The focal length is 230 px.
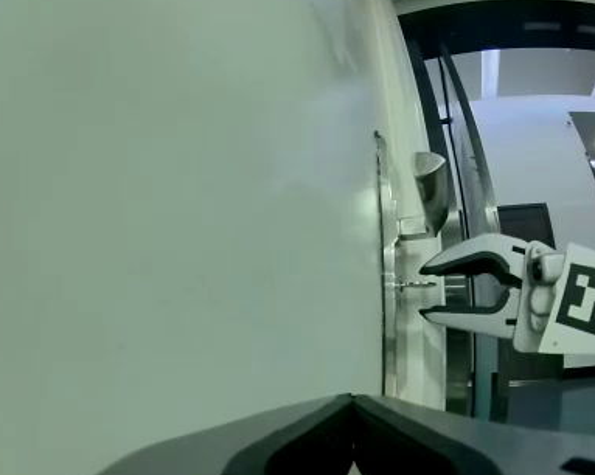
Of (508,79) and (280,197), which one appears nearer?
(280,197)

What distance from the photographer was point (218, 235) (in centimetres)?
8.5

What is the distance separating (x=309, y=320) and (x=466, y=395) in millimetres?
586

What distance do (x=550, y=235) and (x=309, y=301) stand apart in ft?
12.195

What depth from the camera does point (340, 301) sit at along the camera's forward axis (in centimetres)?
15.1

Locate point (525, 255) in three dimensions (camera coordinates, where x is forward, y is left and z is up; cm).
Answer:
(15.8, -21.5, -0.9)

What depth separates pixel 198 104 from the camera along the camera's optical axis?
83mm

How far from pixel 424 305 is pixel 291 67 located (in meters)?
0.296

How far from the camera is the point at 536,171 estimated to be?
7.479 feet

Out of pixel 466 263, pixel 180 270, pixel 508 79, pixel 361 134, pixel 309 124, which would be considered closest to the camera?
pixel 180 270

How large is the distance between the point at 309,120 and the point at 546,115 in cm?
491.0

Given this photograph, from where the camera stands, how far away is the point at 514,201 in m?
2.372

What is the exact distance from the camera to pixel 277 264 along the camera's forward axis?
0.107m

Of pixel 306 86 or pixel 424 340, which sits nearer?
pixel 306 86

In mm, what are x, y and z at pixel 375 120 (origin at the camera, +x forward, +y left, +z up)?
(299, -99, 164)

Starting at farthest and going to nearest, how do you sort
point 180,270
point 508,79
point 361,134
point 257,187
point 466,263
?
1. point 508,79
2. point 361,134
3. point 466,263
4. point 257,187
5. point 180,270

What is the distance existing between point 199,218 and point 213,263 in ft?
0.052

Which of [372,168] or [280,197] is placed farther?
[372,168]

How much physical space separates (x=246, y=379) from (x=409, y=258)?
273mm

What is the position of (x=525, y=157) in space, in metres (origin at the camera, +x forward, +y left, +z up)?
(2.417, -3.231, 1.351)

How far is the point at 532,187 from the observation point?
2.273 m

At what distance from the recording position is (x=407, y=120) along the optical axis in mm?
377

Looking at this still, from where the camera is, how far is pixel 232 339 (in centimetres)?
8.0
